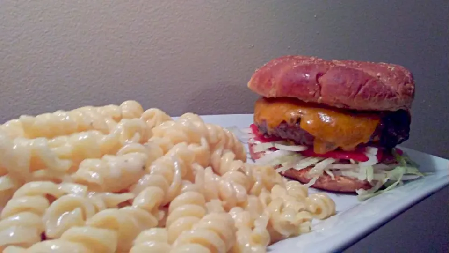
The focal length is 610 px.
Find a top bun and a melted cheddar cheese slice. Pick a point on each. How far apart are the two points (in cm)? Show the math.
Top bun: pixel (336, 83), depth ≈ 38.7 cm
Melted cheddar cheese slice: pixel (318, 122), depth ≈ 38.9 cm
Difference across the image ≈ 2.7 cm
Depth difference = 38.9 − 38.7 = 0.2 cm
Total distance = √(difference across the image² + depth difference²) = √(2.7² + 0.2²) = 2.7 cm
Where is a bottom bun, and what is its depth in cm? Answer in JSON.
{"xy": [321, 180], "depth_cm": 38.9}
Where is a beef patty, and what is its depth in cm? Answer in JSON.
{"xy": [380, 137], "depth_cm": 39.6}
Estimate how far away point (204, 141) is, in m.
0.326
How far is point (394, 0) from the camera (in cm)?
40.6
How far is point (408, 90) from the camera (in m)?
0.399
